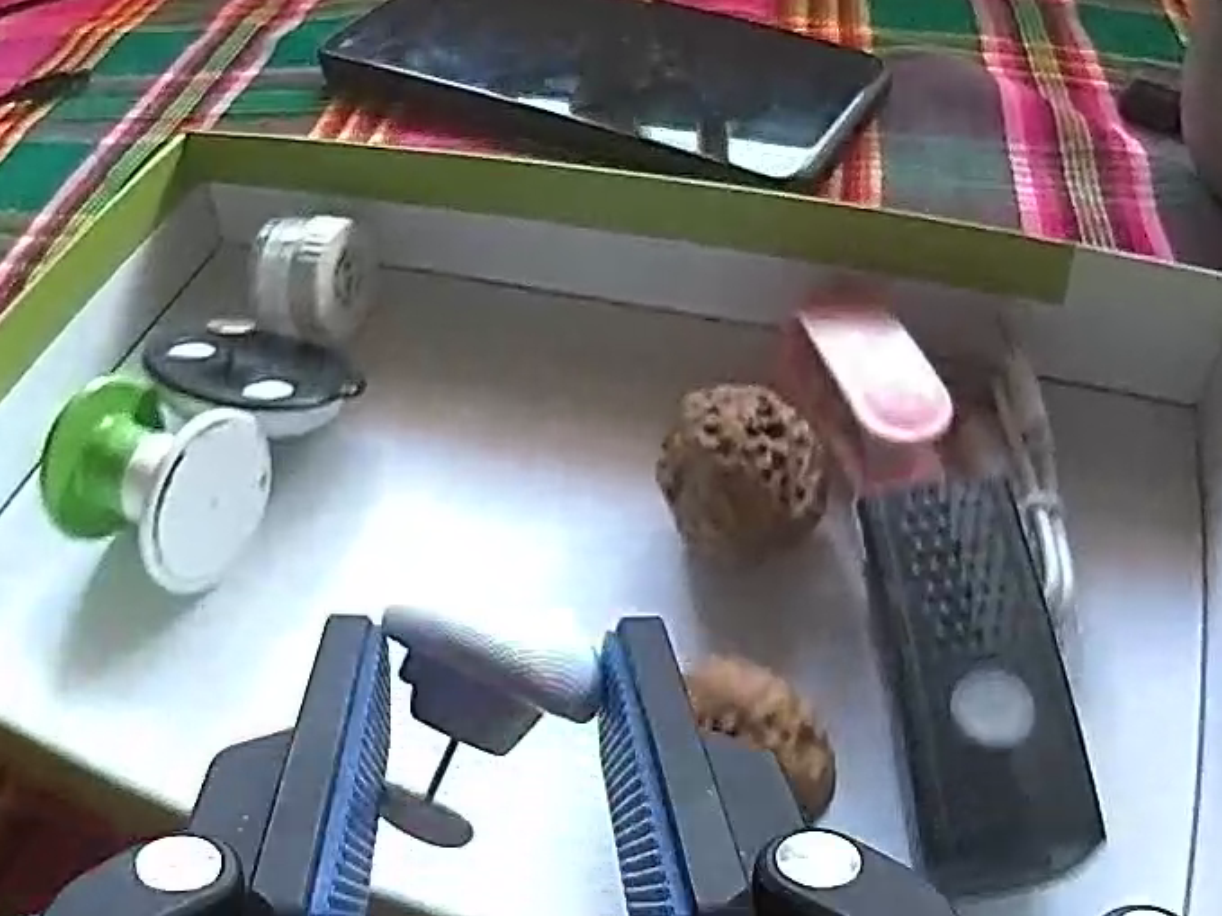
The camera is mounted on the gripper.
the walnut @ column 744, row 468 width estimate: 3.0 centimeters.
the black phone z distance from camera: 31.1 centimeters.
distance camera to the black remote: 13.2 centimeters.
